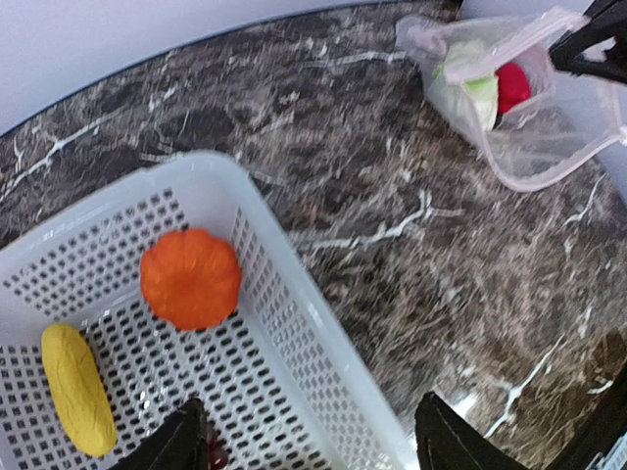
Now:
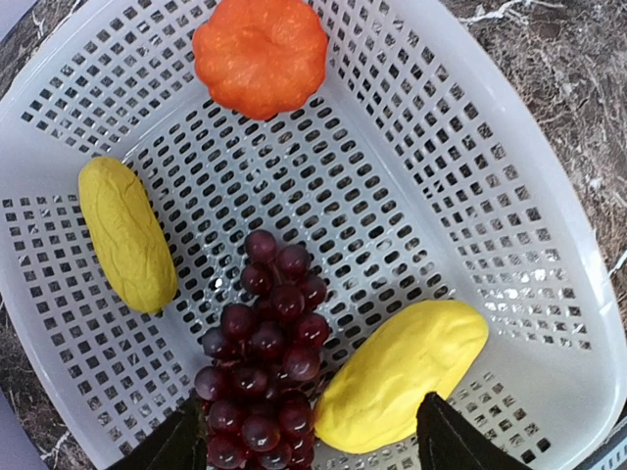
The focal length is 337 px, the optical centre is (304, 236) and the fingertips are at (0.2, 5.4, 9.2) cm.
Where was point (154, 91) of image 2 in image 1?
[107, 282]
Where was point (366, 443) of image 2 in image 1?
out of view
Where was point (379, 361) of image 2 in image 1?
out of view
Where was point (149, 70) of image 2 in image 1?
[105, 267]
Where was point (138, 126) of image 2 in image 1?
[92, 304]
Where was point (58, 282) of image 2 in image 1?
[23, 421]
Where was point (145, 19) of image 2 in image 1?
[105, 234]
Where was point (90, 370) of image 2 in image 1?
out of view
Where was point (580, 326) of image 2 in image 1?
out of view
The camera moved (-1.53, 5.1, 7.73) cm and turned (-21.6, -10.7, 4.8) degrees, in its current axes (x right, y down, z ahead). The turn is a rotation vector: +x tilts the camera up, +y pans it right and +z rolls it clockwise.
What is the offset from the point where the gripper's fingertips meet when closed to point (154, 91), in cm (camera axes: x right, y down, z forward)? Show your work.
Same point in image 1: (107, 282)
Lens distortion: too large to triangulate
Estimated depth ≈ 20.3 cm
Right of the camera ≈ -10.5 cm
Down from the camera ≈ -10.1 cm
From the fingertips = (right, down, depth) − fingertips = (-10.5, -10.1, 20.3) − (0.2, 5.4, 9.2) = (-10.7, -15.5, 11.1) cm
Between the fingers? no
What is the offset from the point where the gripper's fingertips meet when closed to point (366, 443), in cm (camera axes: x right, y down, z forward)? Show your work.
Same point in image 1: out of view, so can't triangulate
Estimated depth ≈ 16.1 cm
Right of the camera ≈ 3.4 cm
Down from the camera ≈ 11.5 cm
From the fingertips = (right, down, depth) − fingertips = (3.4, 11.5, 16.1) − (0.2, 5.4, 9.2) = (3.2, 6.1, 6.9) cm
Between the fingers? no
